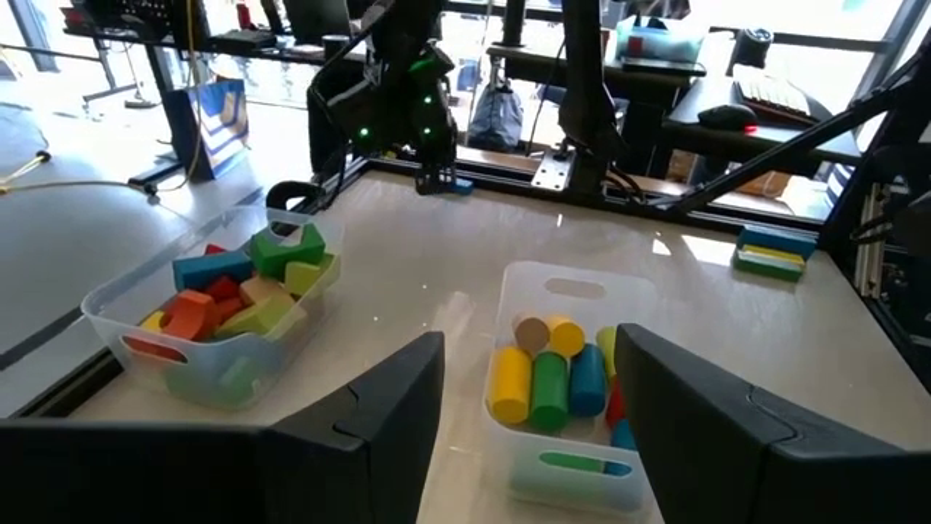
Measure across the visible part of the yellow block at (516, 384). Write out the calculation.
True size: about 3.2 cm
Edges: (491, 383), (530, 386)
Apparent size = sqrt((530 - 491)^2 + (386 - 383)^2) = 39 px
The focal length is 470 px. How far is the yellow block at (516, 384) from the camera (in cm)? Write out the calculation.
Depth = focal length * true size / apparent size = 470 * 3.2 / 39 = 38.6 cm
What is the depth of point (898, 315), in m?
0.592
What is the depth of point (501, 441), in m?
0.313
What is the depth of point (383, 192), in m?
0.727
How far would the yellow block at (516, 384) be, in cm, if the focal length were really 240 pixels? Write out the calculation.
Depth = focal length * true size / apparent size = 240 * 3.2 / 39 = 19.7 cm
